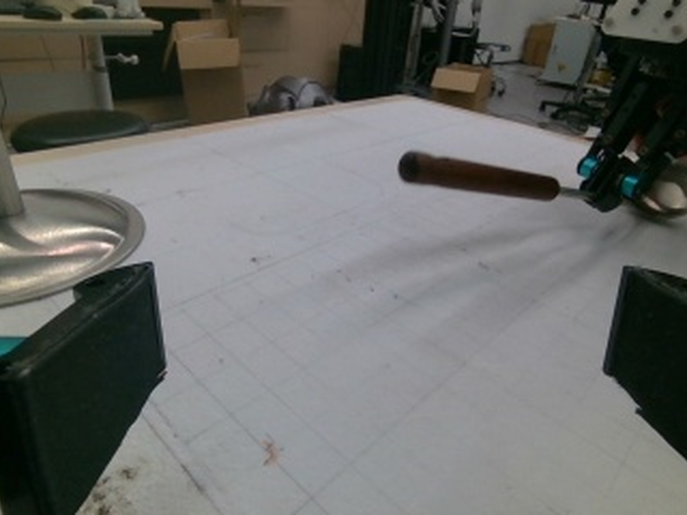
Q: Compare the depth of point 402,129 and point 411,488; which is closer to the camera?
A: Point 411,488.
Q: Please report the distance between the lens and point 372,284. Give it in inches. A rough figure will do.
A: 11 inches.
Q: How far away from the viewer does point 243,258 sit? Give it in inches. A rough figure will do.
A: 11 inches.
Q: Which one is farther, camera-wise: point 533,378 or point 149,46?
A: Point 149,46.
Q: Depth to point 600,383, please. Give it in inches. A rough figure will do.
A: 9 inches.
